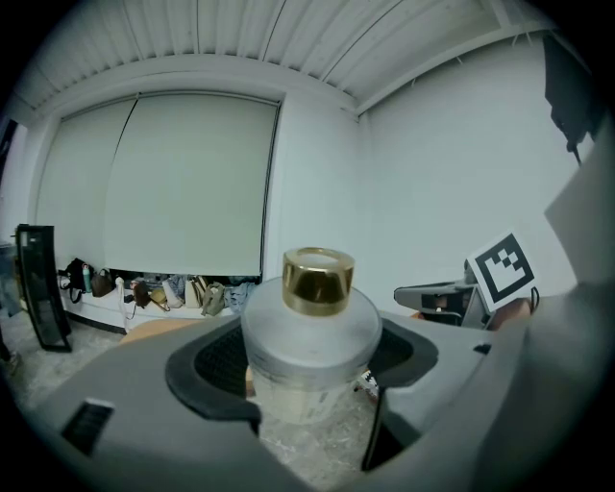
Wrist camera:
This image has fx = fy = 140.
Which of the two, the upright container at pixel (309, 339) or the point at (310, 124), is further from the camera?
The point at (310, 124) sits farther back.
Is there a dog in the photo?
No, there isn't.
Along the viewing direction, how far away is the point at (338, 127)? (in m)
Estimated at 1.5 m.
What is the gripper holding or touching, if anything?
It appears to be holding a frosted, see-through container with a shiny gold cap.
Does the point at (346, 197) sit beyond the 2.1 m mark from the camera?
No.
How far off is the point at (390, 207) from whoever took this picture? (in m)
I'd say 1.4 m.
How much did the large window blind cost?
Can't tell from the photo.
